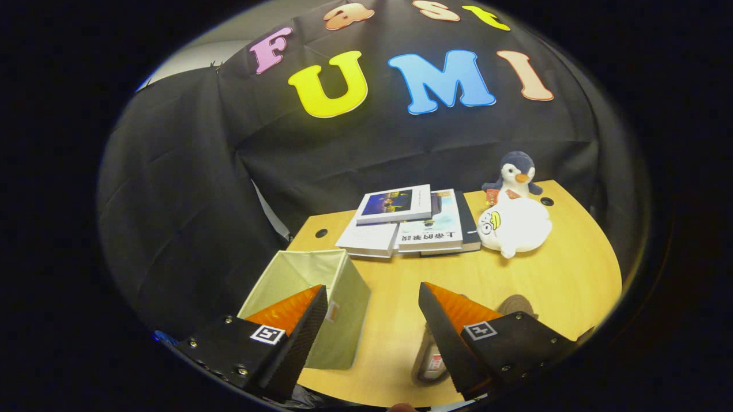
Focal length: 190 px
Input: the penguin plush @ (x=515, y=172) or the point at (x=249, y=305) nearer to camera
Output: That's the point at (x=249, y=305).
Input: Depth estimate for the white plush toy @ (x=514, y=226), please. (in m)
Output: 0.320m.
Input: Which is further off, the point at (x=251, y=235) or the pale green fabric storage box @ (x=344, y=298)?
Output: Farther: the point at (x=251, y=235)
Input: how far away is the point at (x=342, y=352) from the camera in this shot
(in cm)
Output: Its depth is about 23.7cm.
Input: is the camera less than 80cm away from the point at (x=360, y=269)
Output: Yes
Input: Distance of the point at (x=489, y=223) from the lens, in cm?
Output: It's about 37.7cm away.
